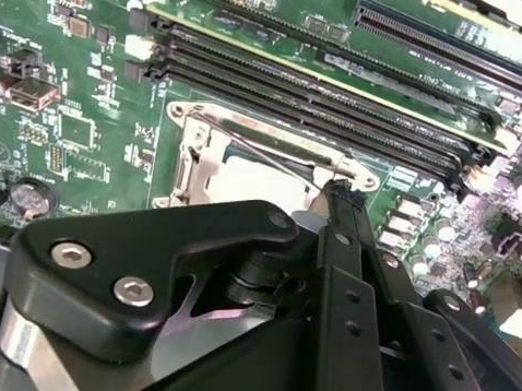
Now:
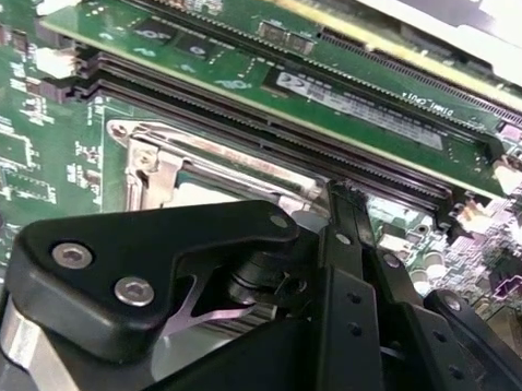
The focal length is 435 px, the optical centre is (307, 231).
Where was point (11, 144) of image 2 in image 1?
[77, 127]
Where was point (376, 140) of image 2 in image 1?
[404, 103]
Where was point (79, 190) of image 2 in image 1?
[132, 169]
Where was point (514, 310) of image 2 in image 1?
[514, 274]
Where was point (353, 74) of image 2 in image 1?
[379, 59]
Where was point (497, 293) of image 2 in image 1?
[499, 251]
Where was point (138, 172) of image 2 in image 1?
[190, 148]
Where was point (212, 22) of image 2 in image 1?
[267, 16]
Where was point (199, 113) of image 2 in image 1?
[249, 93]
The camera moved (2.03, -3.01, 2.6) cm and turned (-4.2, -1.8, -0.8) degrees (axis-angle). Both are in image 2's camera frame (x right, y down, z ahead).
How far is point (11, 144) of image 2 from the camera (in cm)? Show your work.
In image 1: (77, 127)
Lens distortion: small
Corrected for the turn = (77, 127) rotated by (4.2, 1.8, 0.8) degrees = (91, 91)
Shift in x = 91 − 11 = 80 px
Pixels from centre = 91 − 307 = -216 px
Depth = (focal length × move right − pixels from centre × move ahead) ÷ shift = (435 × 2.03 − (-216) × 2.6) ÷ 80 = (883.05 − (-561.6)) ÷ 80 = 1444.65 ÷ 80 = 18.1 cm
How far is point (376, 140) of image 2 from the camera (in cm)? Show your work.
In image 1: (404, 103)
Lens distortion: small
Corrected for the turn = (404, 103) rotated by (4.2, 1.8, 0.8) degrees = (423, 68)
Shift in y = 68 − 140 = -72 px
Pixels from centre = 68 − 231 = -163 px
Depth = (focal length × move down − pixels from centre × move ahead) ÷ shift = (435 × (-3.01) − (-163) × 2.6) ÷ (-72) = (-1309.35 − (-423.8)) ÷ (-72) = -885.55 ÷ (-72) = 12.3 cm
